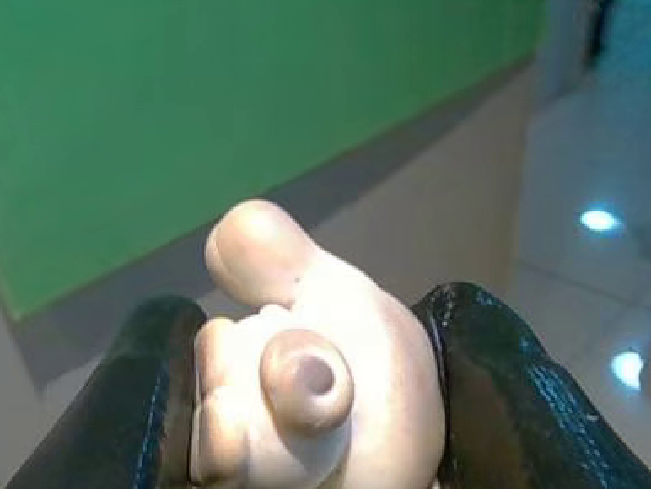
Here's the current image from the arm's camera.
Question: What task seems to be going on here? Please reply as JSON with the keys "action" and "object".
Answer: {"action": "holding something between two dark gripper fingers", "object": "a pale, rounded, rubbery-looking item"}

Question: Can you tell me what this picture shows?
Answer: Two glossy dark gripper fingers hold a pale, smooth, rounded object with a knob on its front, with a green surface and a shiny grey floor behind it.

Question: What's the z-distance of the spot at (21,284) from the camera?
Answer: Looks like 15.0 inches.

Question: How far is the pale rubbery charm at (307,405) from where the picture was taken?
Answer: 3.0 inches, roughly.

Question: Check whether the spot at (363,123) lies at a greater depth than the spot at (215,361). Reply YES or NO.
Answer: YES

